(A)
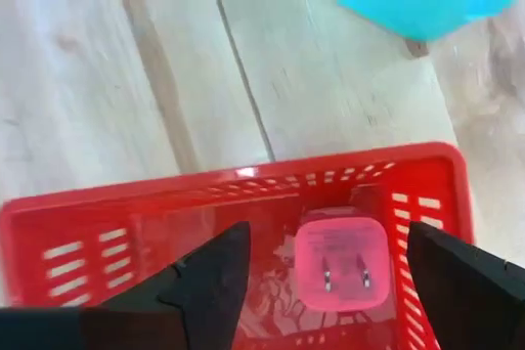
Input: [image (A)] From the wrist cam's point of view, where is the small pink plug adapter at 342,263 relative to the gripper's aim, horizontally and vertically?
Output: 0.3 centimetres to the right and 1.6 centimetres down
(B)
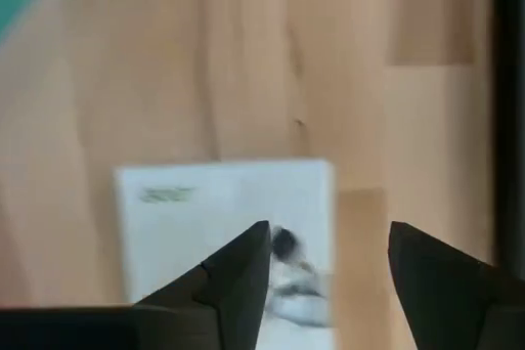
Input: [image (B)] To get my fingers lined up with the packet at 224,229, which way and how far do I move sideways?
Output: 4.6 centimetres to the left
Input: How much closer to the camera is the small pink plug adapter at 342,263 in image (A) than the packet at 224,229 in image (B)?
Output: 2.7 centimetres
